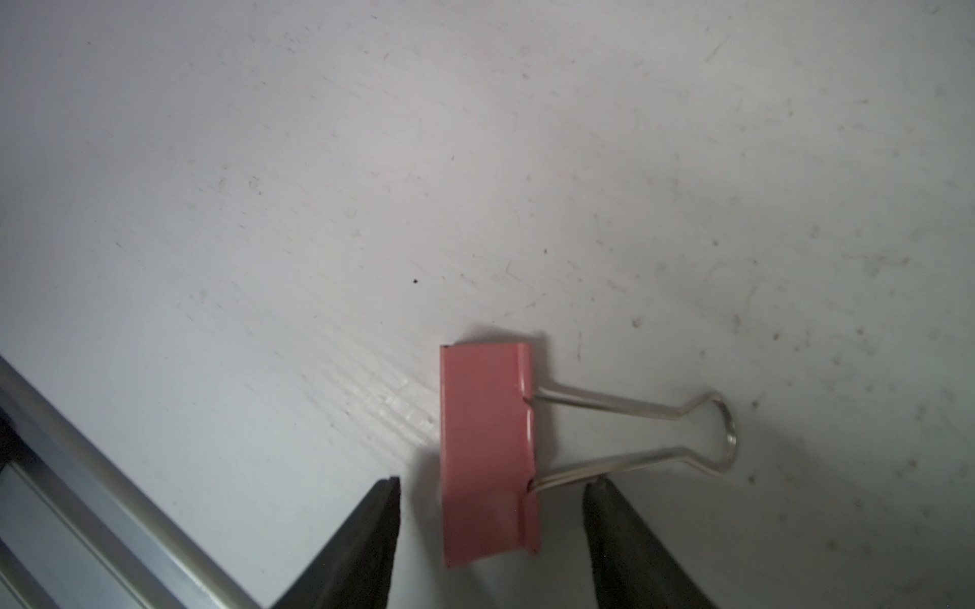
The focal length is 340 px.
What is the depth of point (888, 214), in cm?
9.5
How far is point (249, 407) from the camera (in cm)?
11.5
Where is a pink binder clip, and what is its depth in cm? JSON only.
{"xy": [492, 483], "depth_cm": 9.1}
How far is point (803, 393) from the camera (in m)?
0.093
